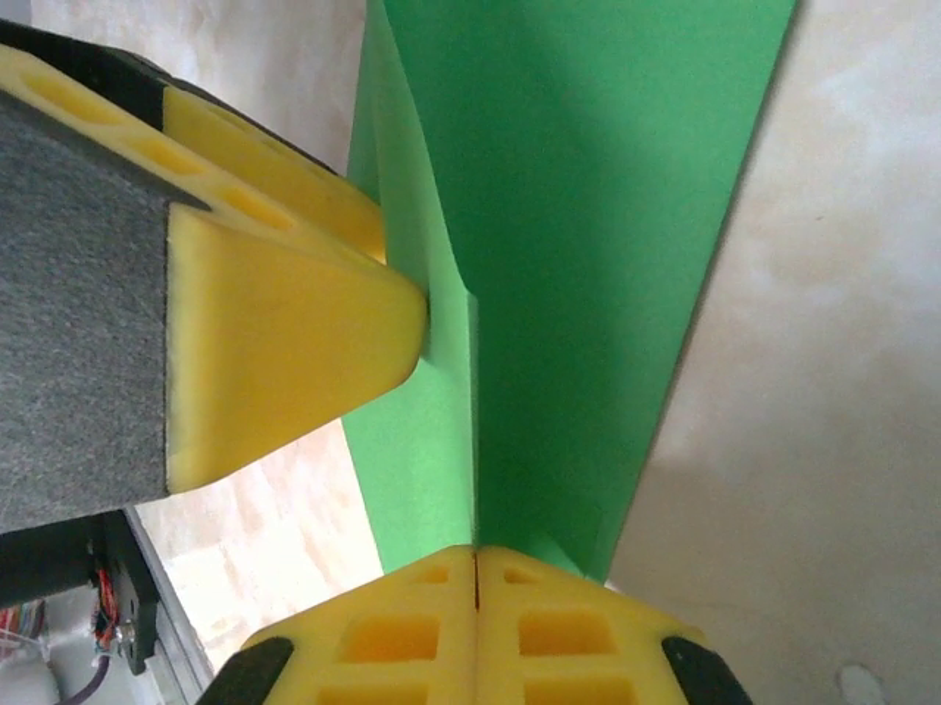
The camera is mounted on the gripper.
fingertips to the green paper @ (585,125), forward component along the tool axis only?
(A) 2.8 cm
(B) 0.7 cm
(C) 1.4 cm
(A) 2.8 cm
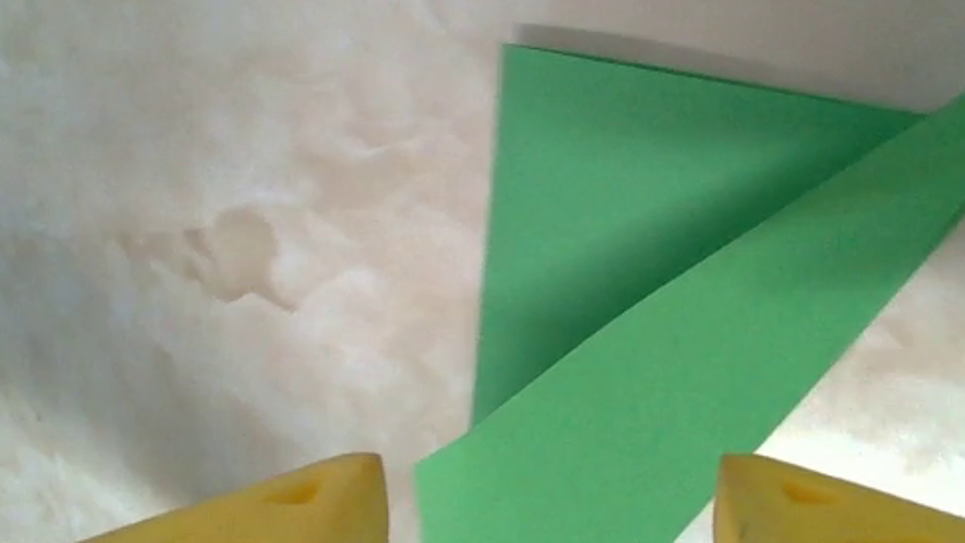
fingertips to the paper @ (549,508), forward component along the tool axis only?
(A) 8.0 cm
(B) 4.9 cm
(B) 4.9 cm
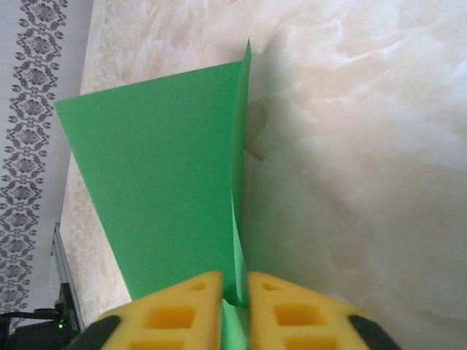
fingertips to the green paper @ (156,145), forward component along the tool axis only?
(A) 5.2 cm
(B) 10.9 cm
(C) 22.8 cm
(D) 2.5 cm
(A) 5.2 cm
